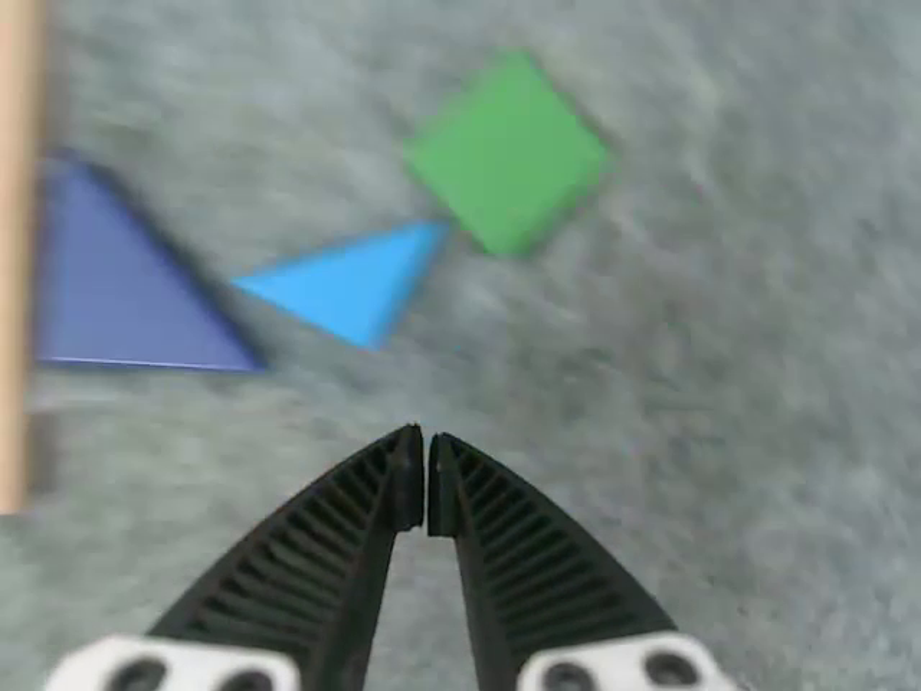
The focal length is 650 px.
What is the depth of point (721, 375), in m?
0.162
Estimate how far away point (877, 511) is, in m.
0.167
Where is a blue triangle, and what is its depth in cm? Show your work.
Location: (353, 281)
Edges: (337, 248), (366, 346)
Size in the image = √((366 − 337)² + (346 − 248)²) = 102 px
True size ≈ 2.3 cm
Depth = focal length × true size ÷ size in the image = 650 × 2.3 ÷ 102 = 14.7 cm
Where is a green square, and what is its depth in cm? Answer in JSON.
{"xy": [507, 151], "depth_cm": 14.9}
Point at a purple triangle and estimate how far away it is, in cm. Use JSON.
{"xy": [108, 288], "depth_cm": 14.4}
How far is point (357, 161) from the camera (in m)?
0.154
